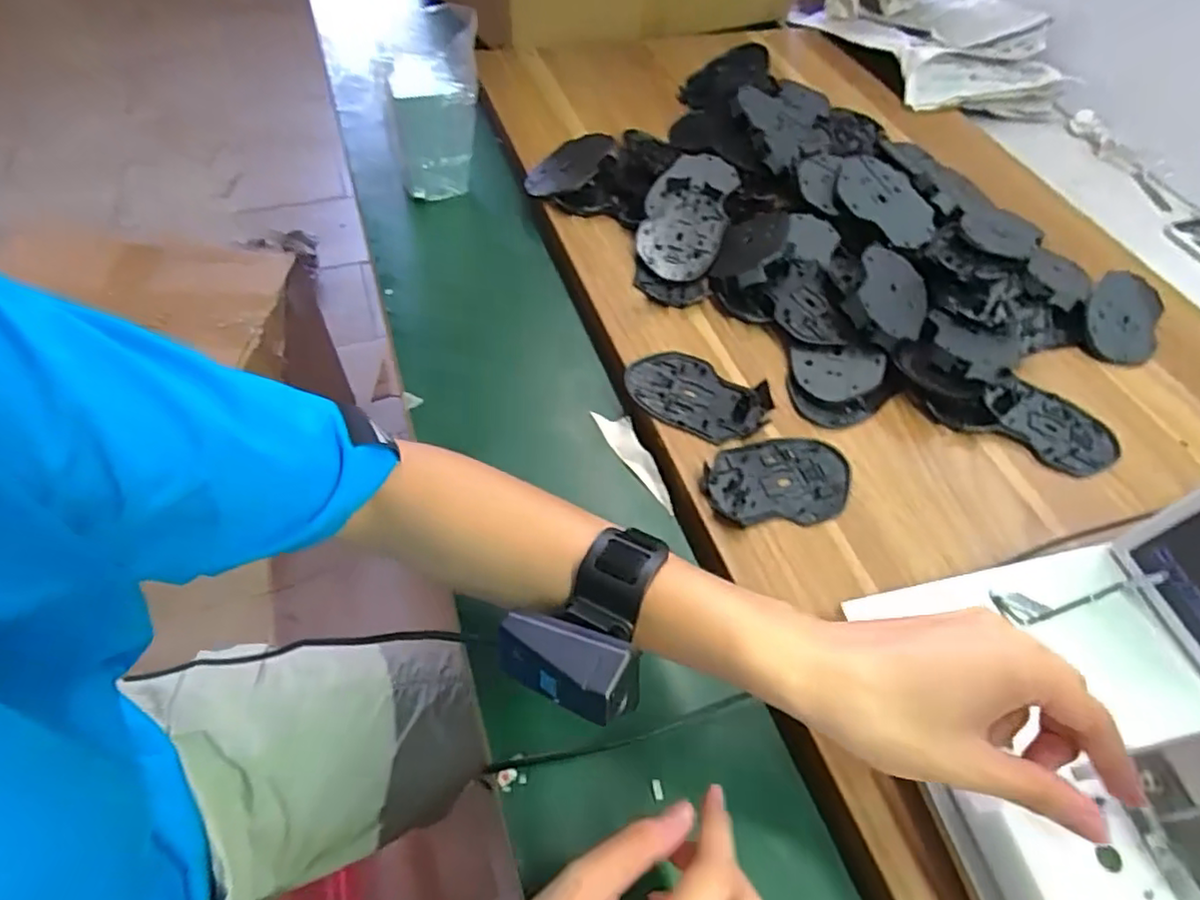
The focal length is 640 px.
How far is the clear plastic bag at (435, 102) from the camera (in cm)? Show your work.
Opposite edges: (428, 6), (432, 202)
True span: about 19.3 cm
Apparent span = sqrt((432 - 428)^2 + (202 - 6)^2) = 196 px
Depth = focal length * true span / apparent span = 640 * 19.3 / 196 = 63.0 cm
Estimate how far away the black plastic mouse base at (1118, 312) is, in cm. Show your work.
Opposite edges: (1123, 270), (1123, 365)
True span: about 9.0 cm
Apparent span = 365 - 270 = 95 px
Depth = focal length * true span / apparent span = 640 * 9.0 / 95 = 60.6 cm
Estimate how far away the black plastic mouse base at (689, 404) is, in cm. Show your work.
Opposite edges: (624, 372), (767, 421)
True span: about 12.2 cm
Apparent span = sqrt((767 - 624)^2 + (421 - 372)^2) = 151 px
Depth = focal length * true span / apparent span = 640 * 12.2 / 151 = 51.7 cm
